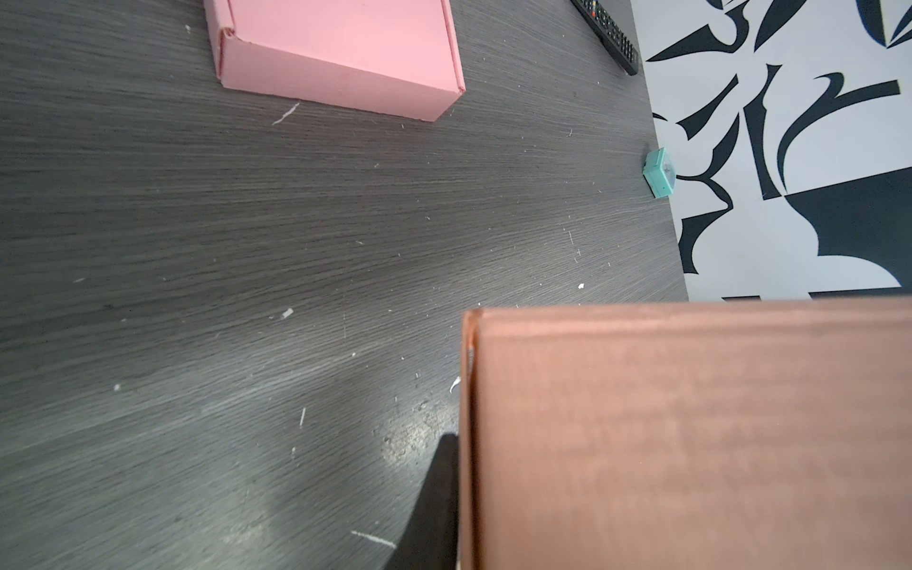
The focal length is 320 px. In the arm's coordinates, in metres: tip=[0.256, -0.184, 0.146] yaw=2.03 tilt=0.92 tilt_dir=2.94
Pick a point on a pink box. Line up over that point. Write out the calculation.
Pink box: at (362, 54)
Going straight down, the gripper lands at: (327, 400)
Offset right in the picture ≈ -0.010 m (measured in the arm's xy plane; from this camera angle, the point appears right of the landing spot)
Offset up in the picture ≈ 0.192 m
Picture right, in the arm's axes = (cos(yaw), sin(yaw)) = (cos(2.03), sin(2.03)) = (-0.443, 0.896)
Picture up, in the arm's axes = (-sin(yaw), cos(yaw)) = (-0.896, -0.443)
Move = offset right × picture right + offset up × picture up = -0.010 × (-0.443, 0.896) + 0.192 × (-0.896, -0.443) = (-0.168, -0.094) m
Target = tip + move = (0.256, -0.184) + (-0.168, -0.094) = (0.088, -0.278) m
Length of the move = √((-0.168)² + (-0.094)²) = 0.193 m
Lined up to begin with (within 0.02 m)? 0.193 ≥ 0.02, so no
